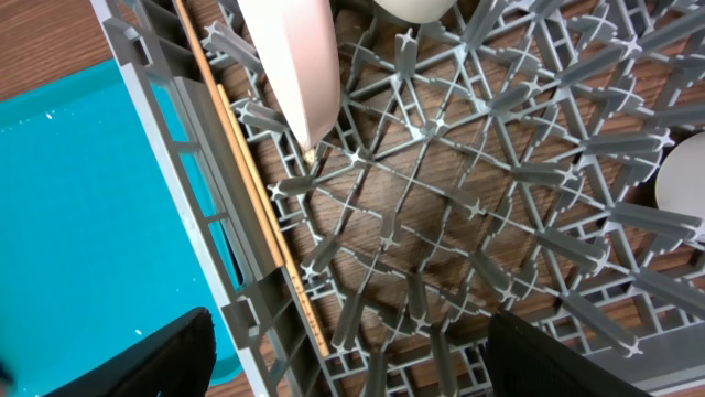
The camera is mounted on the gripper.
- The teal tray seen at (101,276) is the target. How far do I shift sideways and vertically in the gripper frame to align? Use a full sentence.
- To line the gripper up with the teal tray seen at (101,276) in its own frame, it should move 24.3 centimetres left and 14.3 centimetres down.
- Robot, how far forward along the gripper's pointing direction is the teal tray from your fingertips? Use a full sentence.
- The approach-axis offset between the TCP and the teal tray is 20.9 centimetres.
